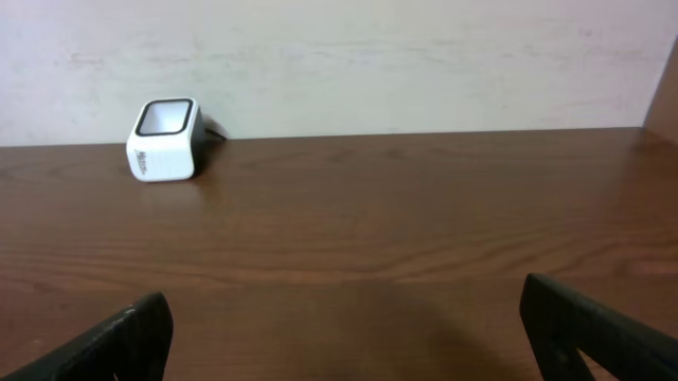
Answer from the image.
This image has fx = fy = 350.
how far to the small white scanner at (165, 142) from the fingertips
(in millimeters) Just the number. 446
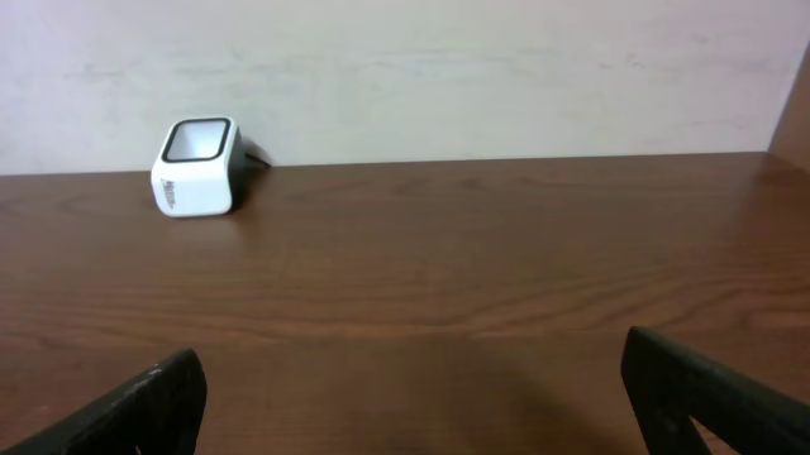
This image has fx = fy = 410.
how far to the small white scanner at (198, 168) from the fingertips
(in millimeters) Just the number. 446
